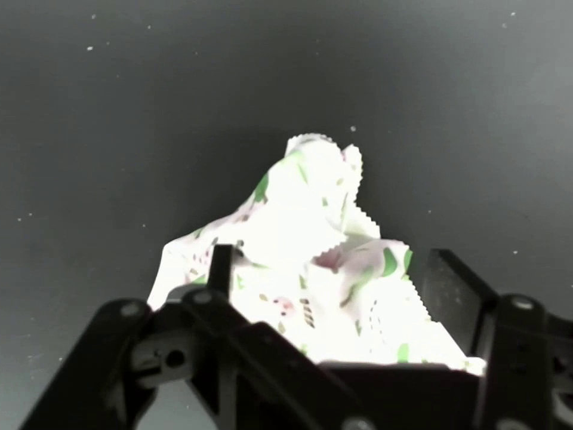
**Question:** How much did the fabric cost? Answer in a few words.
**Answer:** Can't tell from a photo.

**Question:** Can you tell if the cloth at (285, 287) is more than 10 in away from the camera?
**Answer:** no

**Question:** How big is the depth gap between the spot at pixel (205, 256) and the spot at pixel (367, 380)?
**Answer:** Roughly 3.5 in.

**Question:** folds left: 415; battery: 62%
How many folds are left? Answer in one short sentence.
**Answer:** There are 415 folds left.

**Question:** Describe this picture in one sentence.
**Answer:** A crumpled, pale patterned cloth with zigzag edges lies on a dark, speckled surface, with black gripper parts in front of it.

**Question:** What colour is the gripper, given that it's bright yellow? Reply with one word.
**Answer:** Black.

